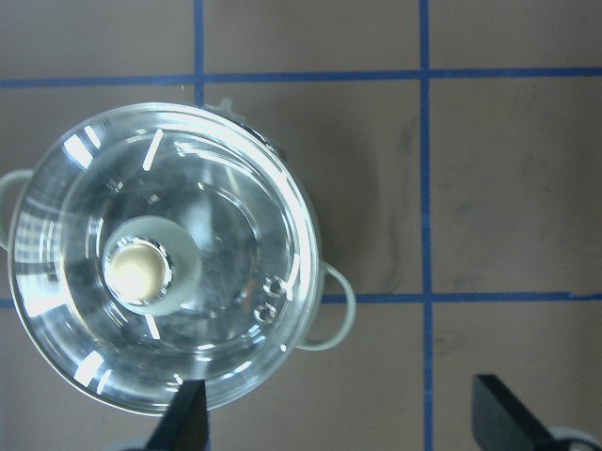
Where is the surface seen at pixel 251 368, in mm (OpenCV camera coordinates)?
(-43, 114, 339)

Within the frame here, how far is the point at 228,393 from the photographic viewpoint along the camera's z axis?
33.4 centimetres

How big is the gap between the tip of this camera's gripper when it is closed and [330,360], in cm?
33.2

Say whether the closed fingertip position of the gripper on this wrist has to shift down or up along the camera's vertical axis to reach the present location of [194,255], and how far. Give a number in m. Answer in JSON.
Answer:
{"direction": "up", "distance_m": 0.036}

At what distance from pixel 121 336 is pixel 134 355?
2.3cm

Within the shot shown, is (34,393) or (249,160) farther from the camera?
(34,393)

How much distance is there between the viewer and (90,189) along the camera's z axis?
383 millimetres

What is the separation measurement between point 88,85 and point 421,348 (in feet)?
1.518

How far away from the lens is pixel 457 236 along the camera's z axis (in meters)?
0.472

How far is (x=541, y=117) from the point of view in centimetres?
46.7

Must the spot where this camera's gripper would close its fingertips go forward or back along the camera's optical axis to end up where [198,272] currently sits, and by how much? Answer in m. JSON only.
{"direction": "forward", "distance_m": 0.166}

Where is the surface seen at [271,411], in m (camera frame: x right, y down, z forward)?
(-0.039, 0.209, 0.481)

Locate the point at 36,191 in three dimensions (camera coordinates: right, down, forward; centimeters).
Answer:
(-21.8, -2.5, 34.9)

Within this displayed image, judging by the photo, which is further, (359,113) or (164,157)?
(359,113)

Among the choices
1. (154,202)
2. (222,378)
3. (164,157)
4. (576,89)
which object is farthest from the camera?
(576,89)

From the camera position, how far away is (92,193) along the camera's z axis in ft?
1.267

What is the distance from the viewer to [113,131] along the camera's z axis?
35.7 centimetres

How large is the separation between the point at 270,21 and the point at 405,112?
0.577ft

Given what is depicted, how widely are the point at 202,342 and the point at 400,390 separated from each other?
226 mm

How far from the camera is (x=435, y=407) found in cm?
47.8

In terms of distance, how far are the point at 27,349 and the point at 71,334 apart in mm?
175

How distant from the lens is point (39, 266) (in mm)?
360

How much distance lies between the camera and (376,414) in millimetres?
479

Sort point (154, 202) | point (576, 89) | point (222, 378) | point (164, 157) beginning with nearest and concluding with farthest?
point (222, 378), point (164, 157), point (154, 202), point (576, 89)

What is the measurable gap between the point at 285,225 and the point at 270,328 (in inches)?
3.41

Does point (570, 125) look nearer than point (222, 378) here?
No

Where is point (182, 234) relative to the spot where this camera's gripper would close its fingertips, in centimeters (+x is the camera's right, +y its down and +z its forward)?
(-10.1, -5.2, 15.5)
